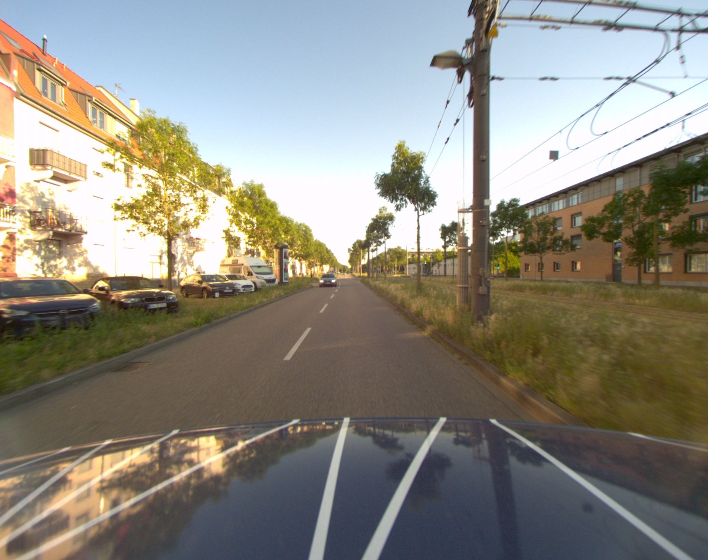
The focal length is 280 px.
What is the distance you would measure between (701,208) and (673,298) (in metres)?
25.8

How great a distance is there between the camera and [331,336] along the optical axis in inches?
293

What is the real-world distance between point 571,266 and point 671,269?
43.2ft

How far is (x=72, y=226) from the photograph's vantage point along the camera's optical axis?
16.6 meters

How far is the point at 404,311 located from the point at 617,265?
39.4 metres

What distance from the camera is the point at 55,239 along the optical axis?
643 inches

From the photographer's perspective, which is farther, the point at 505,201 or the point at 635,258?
the point at 635,258

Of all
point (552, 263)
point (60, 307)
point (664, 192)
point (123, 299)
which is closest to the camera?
point (60, 307)

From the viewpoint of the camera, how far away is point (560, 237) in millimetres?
38607

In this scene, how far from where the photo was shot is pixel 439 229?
3970 centimetres

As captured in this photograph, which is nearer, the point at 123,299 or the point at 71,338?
the point at 71,338

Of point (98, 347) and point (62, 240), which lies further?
point (62, 240)

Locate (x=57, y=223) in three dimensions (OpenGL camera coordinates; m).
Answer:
(-16.88, 3.20, -15.72)

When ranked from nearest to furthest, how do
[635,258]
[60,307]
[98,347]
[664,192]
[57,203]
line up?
[98,347] < [60,307] < [664,192] < [57,203] < [635,258]

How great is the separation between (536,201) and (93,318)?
57.9 m

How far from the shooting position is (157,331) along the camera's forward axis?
7.51 m

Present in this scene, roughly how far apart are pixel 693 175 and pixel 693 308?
23.4 ft

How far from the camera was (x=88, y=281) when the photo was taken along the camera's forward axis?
18.4 metres

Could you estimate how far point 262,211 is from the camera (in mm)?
27657

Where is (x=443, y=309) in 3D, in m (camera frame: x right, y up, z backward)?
(2.78, -0.91, -8.96)

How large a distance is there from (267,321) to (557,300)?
15234 millimetres

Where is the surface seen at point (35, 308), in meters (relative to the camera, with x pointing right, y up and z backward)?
(-6.89, -0.60, -5.99)

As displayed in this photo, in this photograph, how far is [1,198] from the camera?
13.6m
